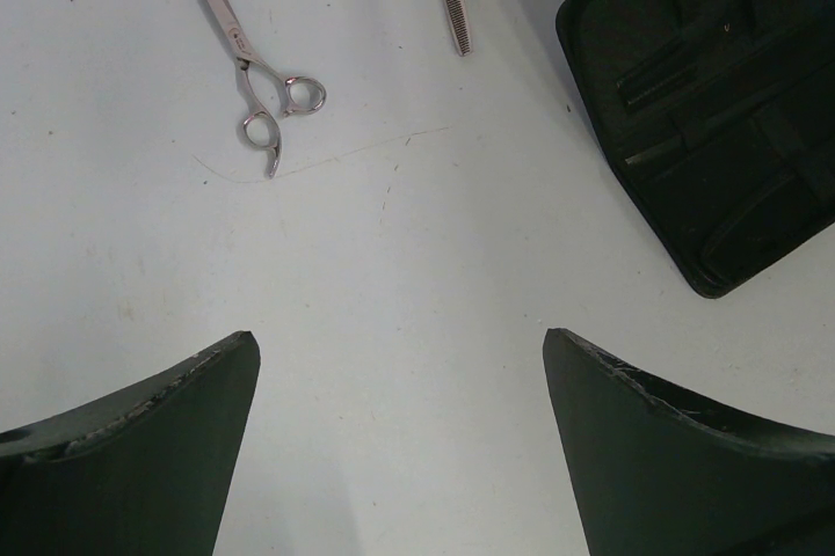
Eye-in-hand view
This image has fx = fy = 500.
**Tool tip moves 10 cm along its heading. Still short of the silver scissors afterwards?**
yes

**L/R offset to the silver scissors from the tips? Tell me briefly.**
Roughly 10.7 cm left.

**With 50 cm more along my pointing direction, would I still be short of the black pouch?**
no

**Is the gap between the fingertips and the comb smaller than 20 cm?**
no

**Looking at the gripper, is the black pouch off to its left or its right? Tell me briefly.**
That's right.

